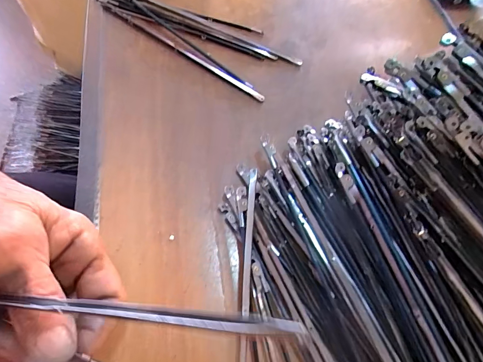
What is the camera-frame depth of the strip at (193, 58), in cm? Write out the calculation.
Edge pixels: (105, 2), (265, 98)
True size parallel to the image plane ≈ 16.6 cm
Apparent size = √((265 - 105)² + (98 - 2)²) = 187 px
Focal length ≈ 340 px
Distance = focal length · true size / apparent size = 340 · 16.6 / 187 = 30.2 cm
